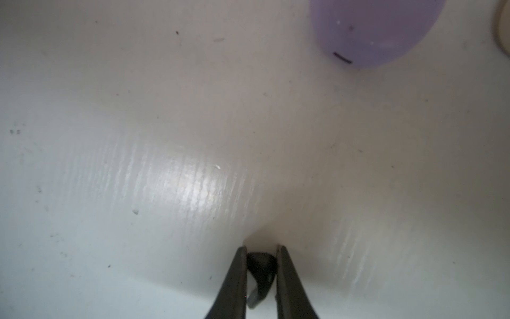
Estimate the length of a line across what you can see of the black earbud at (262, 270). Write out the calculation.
Physical size ≈ 2.7 cm
Edge pixels: (262, 252), (262, 301)
Size in the image = 301 - 252 = 49 px
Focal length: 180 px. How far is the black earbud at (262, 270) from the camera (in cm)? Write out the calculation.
Distance from the camera = focal length * physical size / size in the image = 180 * 2.7 / 49 = 9.9 cm
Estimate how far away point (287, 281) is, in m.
0.071
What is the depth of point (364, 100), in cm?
8.3
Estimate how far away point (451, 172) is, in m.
0.088
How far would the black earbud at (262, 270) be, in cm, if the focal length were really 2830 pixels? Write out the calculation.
Distance from the camera = focal length * physical size / size in the image = 2830 * 2.7 / 49 = 155.9 cm
